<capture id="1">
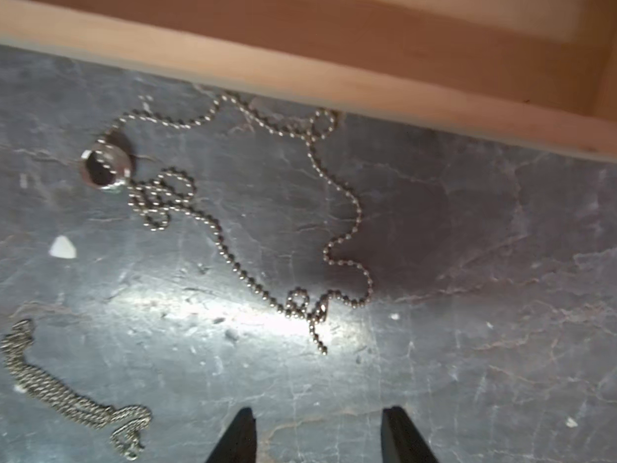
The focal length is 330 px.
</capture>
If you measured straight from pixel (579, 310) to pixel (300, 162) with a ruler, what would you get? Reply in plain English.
Pixel (300, 162) lies at a distance from pixel (579, 310) of about 12.2 centimeters.
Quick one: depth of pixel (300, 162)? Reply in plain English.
Seen from the camera, pixel (300, 162) lies at a depth of 11.6 centimeters.
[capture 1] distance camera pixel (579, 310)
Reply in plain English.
The estimated depth of pixel (579, 310) from the camera is 12.8 centimeters.
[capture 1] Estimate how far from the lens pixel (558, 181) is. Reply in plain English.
The image puts pixel (558, 181) at a depth of 11.6 centimeters.
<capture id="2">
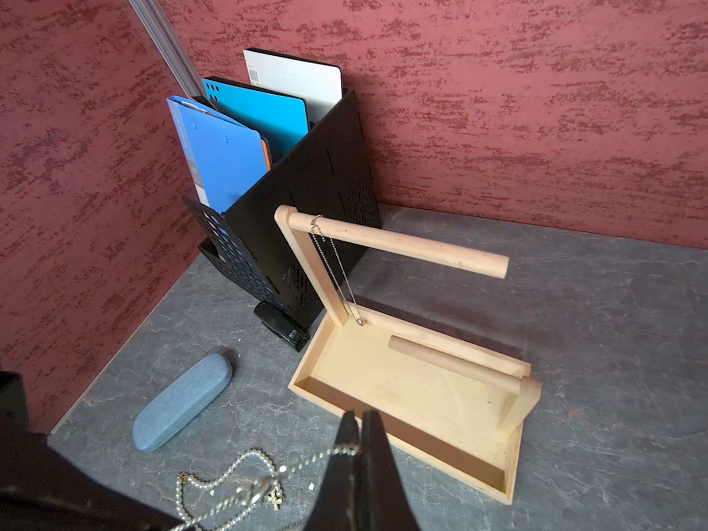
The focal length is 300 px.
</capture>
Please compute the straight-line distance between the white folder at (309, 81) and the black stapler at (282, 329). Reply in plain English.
The distance of the white folder at (309, 81) from the black stapler at (282, 329) is about 36.0 centimeters.
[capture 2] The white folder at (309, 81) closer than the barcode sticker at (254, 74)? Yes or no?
yes
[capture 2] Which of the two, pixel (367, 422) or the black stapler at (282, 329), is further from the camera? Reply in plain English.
Of pixel (367, 422) and the black stapler at (282, 329), the more remote from the camera is the black stapler at (282, 329).
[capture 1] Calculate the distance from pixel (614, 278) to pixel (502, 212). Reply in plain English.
The Euclidean distance from pixel (614, 278) to pixel (502, 212) measures 5.4 centimeters.
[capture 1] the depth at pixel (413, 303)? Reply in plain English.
Pixel (413, 303) lies at roughly 12.8 centimeters from the camera.
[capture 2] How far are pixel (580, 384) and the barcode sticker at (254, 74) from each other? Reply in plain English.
A straight line from pixel (580, 384) to the barcode sticker at (254, 74) would be 67.3 centimeters long.
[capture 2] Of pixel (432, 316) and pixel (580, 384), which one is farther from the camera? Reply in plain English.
Between pixel (580, 384) and pixel (432, 316), the more distant from the lens is pixel (432, 316).
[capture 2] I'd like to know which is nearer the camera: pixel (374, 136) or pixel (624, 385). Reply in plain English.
Checking pixel (374, 136) against pixel (624, 385), the one with less depth is pixel (624, 385).
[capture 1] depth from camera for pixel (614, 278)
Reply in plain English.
From the lens, pixel (614, 278) is about 12.5 centimeters away.
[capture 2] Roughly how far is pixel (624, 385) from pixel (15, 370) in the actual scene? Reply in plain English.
distance from pixel (624, 385) to pixel (15, 370) is roughly 93.4 centimeters
